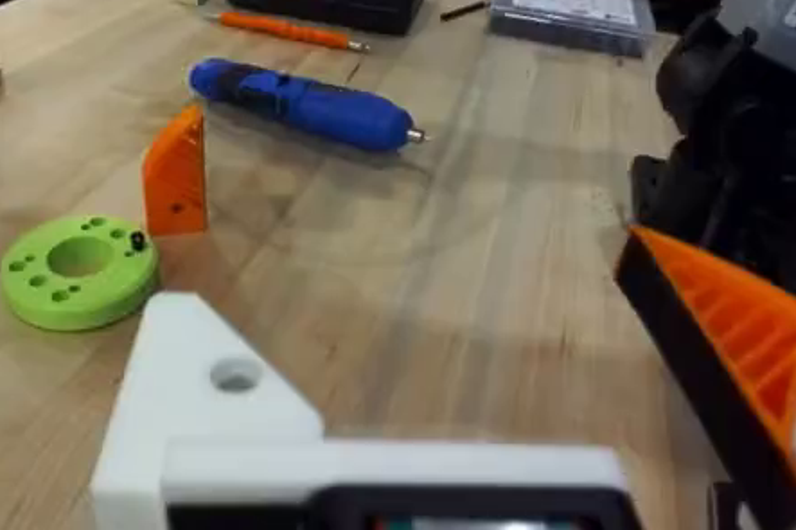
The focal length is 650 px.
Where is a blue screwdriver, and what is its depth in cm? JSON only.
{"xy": [354, 117], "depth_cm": 53.7}
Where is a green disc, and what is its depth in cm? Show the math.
Position in the image: (79, 266)
Edge pixels: (0, 273), (157, 273)
Apparent span = 157 − 0 = 157 px
True span ≈ 8.9 cm
Distance = focal length × true span ÷ apparent span = 650 × 8.9 ÷ 157 = 36.8 cm
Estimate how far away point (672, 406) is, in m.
0.361
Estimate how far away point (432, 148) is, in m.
0.572
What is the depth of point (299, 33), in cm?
74.4
